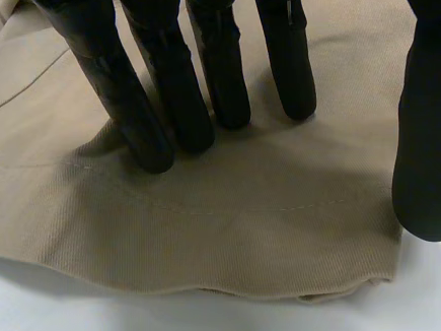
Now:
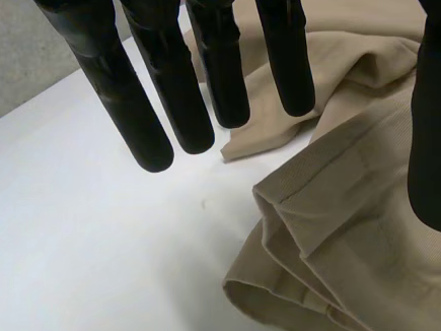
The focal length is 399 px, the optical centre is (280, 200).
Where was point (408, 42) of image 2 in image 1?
out of view
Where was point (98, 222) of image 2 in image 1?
out of view
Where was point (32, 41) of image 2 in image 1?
out of view
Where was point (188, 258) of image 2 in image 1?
out of view
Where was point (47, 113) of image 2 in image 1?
out of view
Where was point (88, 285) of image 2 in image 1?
out of view
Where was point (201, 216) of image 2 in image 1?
out of view
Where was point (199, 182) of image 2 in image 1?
out of view
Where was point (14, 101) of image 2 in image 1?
out of view
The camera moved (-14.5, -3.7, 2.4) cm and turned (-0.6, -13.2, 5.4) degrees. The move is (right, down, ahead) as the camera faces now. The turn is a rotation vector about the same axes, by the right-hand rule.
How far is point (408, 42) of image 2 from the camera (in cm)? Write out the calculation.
Same point in image 1: out of view, so can't triangulate
Estimated depth ~ 22.5 cm
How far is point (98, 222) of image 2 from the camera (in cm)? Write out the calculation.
Same point in image 1: out of view, so can't triangulate
Estimated depth ~ 29.0 cm
